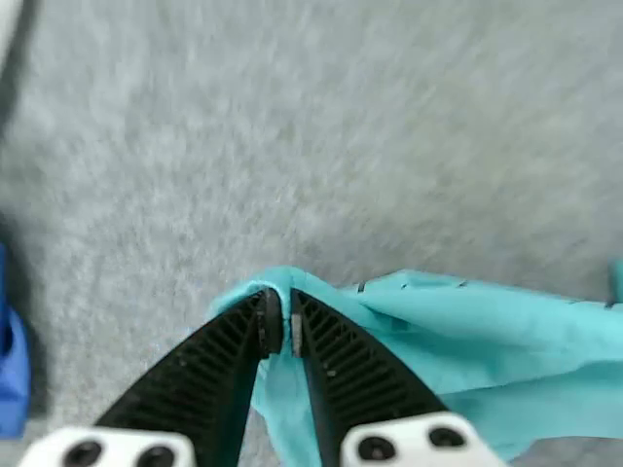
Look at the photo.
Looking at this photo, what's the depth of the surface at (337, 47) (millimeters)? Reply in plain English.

The surface at (337, 47) is at a depth of 300 mm.

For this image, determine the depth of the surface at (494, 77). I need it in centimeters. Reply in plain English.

The distance between the lens and the surface at (494, 77) is 31.0 cm.

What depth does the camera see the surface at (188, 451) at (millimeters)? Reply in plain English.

The range from the camera to the surface at (188, 451) is 71 mm.

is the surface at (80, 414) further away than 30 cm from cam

No

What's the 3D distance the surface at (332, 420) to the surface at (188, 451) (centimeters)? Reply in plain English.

The segment joining the surface at (332, 420) and the surface at (188, 451) has a length of 2.7 cm.

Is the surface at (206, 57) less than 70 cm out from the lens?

Yes

